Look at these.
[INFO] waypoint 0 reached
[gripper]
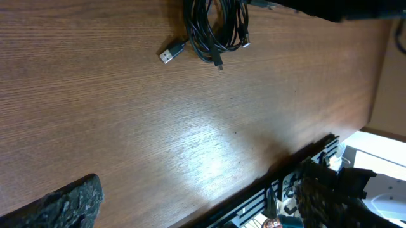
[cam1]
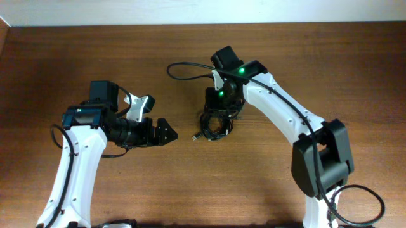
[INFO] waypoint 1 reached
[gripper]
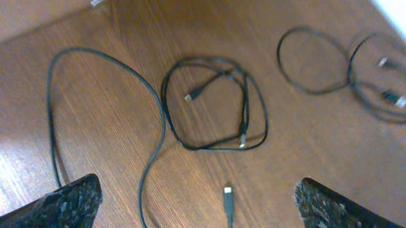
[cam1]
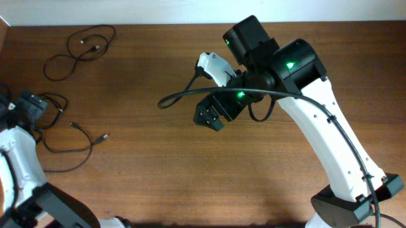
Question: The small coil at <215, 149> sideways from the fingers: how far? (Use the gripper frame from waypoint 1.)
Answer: 1.7 cm to the right

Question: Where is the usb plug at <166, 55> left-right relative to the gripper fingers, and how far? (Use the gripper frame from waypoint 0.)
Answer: 4.4 cm to the left

